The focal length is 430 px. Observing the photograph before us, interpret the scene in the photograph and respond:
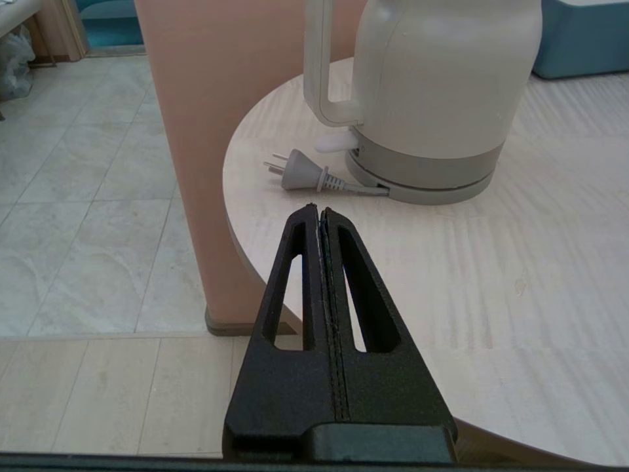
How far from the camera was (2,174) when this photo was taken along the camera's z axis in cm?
154.3

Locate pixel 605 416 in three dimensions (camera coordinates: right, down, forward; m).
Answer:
(0.155, 0.097, 0.235)

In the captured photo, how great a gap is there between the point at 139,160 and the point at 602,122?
5.050 ft

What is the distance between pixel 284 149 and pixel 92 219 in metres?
1.197

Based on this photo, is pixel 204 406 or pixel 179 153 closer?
pixel 179 153

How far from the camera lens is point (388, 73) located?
12.26 inches

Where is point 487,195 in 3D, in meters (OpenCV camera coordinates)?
(0.149, -0.035, 0.379)

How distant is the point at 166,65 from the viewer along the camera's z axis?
2.025ft

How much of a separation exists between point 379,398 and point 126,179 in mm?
1645

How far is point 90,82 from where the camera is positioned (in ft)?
6.999

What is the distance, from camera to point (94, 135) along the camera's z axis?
1.749 metres

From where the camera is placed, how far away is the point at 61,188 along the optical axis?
4.873 feet

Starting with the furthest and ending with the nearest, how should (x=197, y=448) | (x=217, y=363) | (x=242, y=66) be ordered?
(x=217, y=363)
(x=197, y=448)
(x=242, y=66)

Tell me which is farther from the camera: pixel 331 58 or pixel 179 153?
pixel 179 153

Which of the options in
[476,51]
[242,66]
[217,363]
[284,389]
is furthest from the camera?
[217,363]

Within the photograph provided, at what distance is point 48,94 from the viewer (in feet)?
6.645

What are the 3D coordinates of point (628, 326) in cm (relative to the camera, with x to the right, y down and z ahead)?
(19.8, 5.8, 28.1)

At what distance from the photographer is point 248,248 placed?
1.047 feet

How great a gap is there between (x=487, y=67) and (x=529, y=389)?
0.207 m

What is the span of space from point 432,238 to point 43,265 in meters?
1.276

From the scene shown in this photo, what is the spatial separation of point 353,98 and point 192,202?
526 millimetres

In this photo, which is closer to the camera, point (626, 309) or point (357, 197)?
point (626, 309)

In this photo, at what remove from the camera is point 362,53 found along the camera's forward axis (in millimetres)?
320
